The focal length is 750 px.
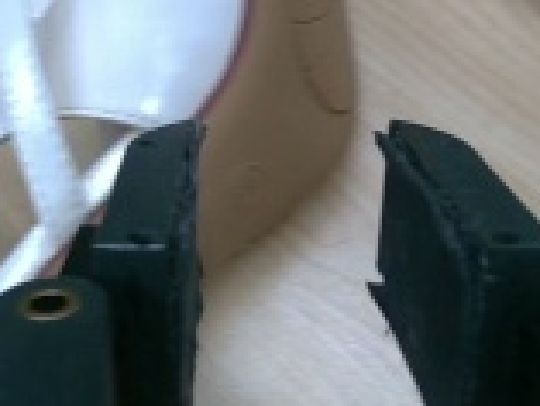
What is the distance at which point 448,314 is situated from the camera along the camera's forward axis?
8.3 centimetres

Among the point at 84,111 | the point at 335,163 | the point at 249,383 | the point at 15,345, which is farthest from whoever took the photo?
the point at 335,163

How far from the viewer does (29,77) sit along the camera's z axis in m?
0.145

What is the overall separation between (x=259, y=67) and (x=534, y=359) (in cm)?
9.3

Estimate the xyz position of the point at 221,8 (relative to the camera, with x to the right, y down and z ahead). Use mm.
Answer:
(-10, -41, 152)

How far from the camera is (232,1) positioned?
0.153 m

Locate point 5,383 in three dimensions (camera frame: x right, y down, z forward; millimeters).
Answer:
(-21, 14, 60)

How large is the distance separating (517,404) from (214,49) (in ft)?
0.313

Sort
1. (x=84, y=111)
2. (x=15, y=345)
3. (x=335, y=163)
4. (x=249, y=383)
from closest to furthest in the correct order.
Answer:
(x=15, y=345)
(x=84, y=111)
(x=249, y=383)
(x=335, y=163)

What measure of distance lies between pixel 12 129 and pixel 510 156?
5.12 inches

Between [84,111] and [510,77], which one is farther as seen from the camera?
[510,77]

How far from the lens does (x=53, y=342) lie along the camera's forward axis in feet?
0.210

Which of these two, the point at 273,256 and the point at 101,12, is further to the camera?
the point at 273,256

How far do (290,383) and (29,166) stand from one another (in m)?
0.079

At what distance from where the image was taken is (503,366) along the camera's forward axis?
7.9 centimetres

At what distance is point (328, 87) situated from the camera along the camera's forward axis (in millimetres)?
180

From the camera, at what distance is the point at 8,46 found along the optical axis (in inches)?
5.77

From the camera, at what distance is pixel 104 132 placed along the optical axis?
0.155 m

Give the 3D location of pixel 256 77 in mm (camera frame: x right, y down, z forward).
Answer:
(-3, -26, 155)

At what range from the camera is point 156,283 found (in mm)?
73

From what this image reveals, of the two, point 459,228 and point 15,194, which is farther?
point 15,194

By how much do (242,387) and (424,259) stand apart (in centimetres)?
9.7

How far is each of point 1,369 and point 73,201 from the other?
0.084 metres
